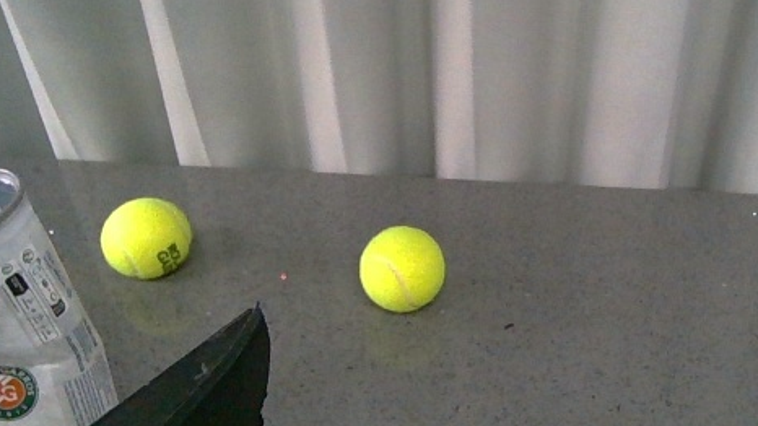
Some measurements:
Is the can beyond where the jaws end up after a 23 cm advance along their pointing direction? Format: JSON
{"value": false}
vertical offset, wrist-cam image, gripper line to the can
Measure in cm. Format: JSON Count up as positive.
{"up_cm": -13.3}
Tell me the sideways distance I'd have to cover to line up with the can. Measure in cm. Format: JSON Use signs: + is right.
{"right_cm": -19.5}
